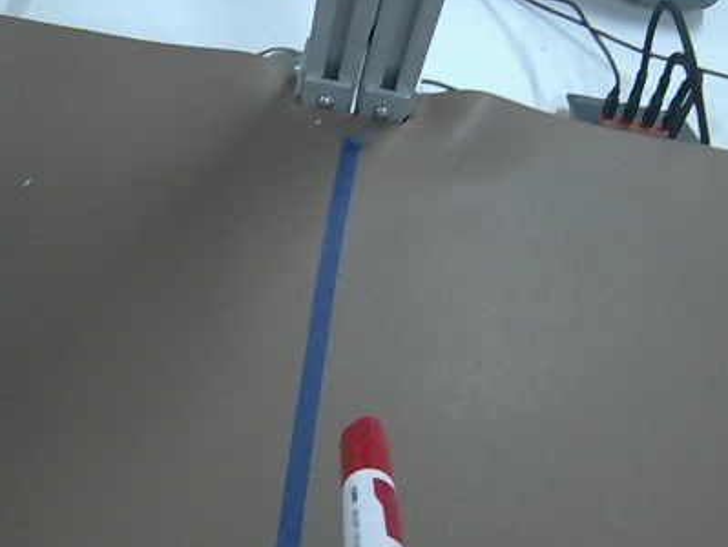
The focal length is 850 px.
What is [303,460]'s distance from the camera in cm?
38.4

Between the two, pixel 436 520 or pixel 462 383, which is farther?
pixel 462 383

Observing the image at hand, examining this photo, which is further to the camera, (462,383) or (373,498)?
(462,383)

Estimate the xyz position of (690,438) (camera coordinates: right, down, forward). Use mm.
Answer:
(159, 80, 421)

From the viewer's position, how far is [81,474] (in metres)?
0.36

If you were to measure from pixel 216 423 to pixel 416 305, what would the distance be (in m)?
0.12

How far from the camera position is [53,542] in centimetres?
34.9

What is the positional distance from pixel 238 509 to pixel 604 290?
223 mm

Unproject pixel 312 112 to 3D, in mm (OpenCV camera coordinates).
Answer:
(-29, -92, 478)

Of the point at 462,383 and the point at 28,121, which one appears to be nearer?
the point at 462,383

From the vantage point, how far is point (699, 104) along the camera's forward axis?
1.818 ft

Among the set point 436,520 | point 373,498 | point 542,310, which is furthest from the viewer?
point 542,310

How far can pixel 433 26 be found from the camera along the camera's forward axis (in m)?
0.42

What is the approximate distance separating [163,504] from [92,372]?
7.0 cm

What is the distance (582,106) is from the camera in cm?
63.6

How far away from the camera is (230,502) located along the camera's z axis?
370 mm

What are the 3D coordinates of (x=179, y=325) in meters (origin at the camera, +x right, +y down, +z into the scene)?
(-0.089, 0.025, 0.406)

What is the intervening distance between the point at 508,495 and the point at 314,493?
0.09 metres

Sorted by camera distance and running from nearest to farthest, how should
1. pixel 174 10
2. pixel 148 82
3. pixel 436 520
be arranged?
pixel 436 520 < pixel 148 82 < pixel 174 10

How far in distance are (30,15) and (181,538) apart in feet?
1.45

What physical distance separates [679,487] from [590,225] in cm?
14.7

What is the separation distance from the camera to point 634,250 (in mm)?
471

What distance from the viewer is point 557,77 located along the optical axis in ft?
2.22
